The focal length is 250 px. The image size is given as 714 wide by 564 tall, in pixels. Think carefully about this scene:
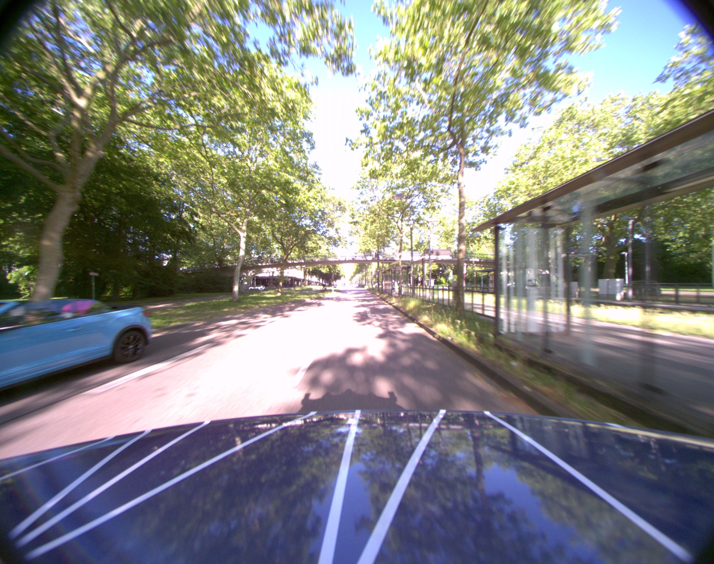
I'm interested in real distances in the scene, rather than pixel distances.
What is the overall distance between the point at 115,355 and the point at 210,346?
230cm

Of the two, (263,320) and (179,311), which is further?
(179,311)

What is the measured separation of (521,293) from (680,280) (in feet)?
188

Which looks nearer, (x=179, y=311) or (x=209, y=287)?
(x=179, y=311)

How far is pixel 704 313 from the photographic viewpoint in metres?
9.16

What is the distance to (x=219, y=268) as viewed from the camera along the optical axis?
37299 millimetres

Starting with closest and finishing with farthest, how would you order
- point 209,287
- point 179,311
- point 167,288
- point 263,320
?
point 263,320, point 179,311, point 167,288, point 209,287

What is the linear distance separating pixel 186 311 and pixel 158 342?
818 centimetres

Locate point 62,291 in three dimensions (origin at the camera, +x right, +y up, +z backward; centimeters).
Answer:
(-3174, -75, -2692)

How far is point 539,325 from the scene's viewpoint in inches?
196

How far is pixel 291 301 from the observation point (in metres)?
21.6

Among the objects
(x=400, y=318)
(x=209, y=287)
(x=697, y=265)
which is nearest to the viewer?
(x=400, y=318)

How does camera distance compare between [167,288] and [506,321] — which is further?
[167,288]

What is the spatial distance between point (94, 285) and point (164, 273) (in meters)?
4.56

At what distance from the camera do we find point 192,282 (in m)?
34.4

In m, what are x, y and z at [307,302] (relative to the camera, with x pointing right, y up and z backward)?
(-4.78, -1.62, -23.38)

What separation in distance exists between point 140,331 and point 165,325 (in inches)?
210

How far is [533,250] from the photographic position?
4.99m

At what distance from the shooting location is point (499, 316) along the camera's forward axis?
490cm

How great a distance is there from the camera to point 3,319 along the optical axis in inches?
142

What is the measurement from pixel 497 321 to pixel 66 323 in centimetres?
849

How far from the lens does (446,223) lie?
31.5 meters

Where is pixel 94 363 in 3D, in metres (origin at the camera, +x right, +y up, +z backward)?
(-4.85, -1.44, -4.60)
